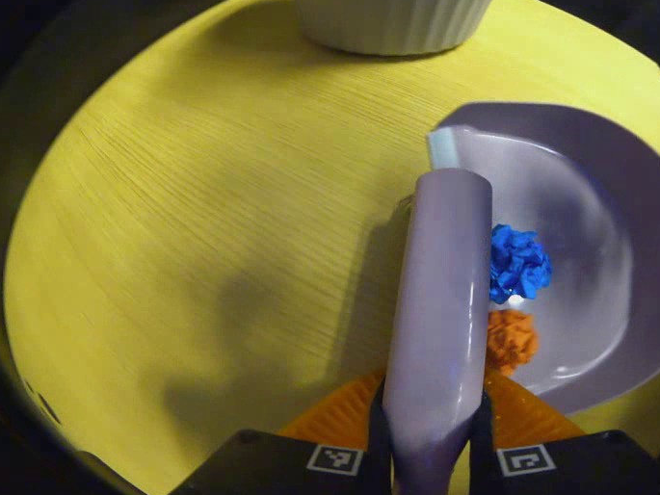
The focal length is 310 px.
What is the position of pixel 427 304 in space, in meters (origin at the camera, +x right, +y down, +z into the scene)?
(0.034, 0.024, 0.105)

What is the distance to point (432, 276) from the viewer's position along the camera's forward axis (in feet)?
0.35

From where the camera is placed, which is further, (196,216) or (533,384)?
(196,216)

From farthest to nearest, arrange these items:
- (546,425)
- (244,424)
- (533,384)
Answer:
(244,424) → (533,384) → (546,425)

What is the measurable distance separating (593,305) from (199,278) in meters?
0.26

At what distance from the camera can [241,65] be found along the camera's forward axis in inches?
9.52

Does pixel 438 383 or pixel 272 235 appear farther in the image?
pixel 272 235

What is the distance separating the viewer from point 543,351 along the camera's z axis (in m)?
0.14

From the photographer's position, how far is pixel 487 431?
73 mm

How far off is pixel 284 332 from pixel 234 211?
98 mm

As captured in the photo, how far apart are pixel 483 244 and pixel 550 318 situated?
0.09 meters

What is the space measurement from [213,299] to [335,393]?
12.2cm

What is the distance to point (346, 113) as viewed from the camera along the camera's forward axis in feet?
0.71

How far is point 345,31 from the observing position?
0.638 feet

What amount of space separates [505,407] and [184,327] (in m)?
0.20

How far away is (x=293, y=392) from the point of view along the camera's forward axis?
7.05 inches

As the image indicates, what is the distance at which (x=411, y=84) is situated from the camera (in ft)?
0.71

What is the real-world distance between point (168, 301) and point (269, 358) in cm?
9.0

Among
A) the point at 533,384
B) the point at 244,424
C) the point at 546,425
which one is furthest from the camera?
the point at 244,424

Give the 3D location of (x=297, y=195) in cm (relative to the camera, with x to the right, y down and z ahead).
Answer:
(-2.3, -3.9, 20.7)

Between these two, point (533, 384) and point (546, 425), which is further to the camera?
point (533, 384)

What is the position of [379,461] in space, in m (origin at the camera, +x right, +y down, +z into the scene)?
(0.008, 0.071, 0.069)

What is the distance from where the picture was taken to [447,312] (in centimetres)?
10.1
